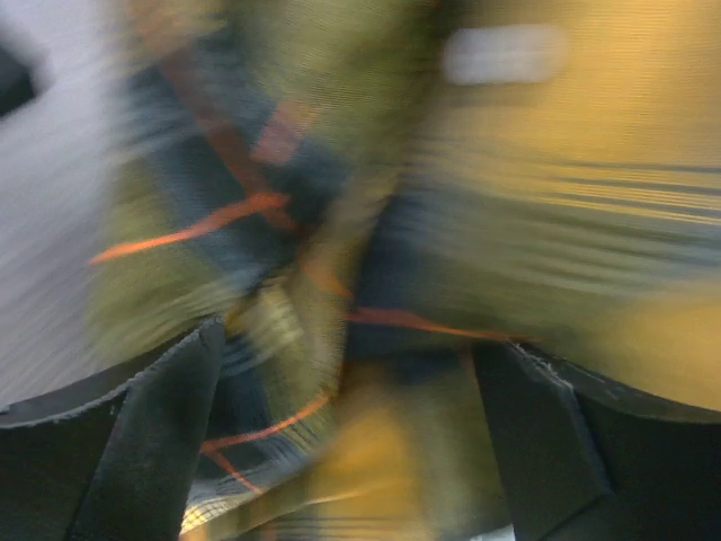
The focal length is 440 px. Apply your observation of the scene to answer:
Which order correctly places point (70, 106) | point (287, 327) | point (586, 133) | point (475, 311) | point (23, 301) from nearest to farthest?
point (586, 133) → point (475, 311) → point (287, 327) → point (23, 301) → point (70, 106)

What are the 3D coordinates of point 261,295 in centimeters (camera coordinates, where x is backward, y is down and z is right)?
(-14.1, 0.7, -3.2)

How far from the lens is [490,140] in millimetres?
104

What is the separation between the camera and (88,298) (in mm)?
311

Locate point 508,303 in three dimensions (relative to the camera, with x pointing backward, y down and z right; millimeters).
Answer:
(-115, 8, 38)

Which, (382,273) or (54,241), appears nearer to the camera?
(382,273)

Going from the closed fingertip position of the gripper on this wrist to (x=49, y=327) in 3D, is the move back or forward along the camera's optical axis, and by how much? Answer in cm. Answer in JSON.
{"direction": "forward", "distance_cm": 14.2}

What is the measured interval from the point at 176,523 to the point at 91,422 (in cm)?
5.1

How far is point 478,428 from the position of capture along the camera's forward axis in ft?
0.445

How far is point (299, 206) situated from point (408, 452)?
0.279ft

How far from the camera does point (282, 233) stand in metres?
0.139

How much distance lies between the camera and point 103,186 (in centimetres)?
33.9

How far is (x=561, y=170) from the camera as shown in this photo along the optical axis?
0.333 ft

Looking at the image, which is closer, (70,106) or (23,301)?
(23,301)

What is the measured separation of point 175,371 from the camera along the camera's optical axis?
4.21 inches

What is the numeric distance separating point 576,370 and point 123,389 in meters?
0.095

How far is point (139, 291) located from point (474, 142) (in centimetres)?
11.5

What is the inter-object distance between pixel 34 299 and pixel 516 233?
31.4cm

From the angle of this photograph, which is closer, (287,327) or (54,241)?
(287,327)

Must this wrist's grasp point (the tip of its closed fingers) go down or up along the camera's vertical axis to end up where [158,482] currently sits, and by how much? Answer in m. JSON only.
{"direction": "down", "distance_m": 0.029}

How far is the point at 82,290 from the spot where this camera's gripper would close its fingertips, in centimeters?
25.2

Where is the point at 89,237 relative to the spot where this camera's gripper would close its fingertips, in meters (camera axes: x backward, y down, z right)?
(-0.173, -0.045, -0.197)

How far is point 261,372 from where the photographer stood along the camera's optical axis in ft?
0.467

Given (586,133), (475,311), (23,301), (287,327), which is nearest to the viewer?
(586,133)

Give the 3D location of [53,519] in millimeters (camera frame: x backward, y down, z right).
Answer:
(-66, 37, -46)

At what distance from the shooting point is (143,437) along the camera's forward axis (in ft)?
0.298

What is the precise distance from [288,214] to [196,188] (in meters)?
0.030
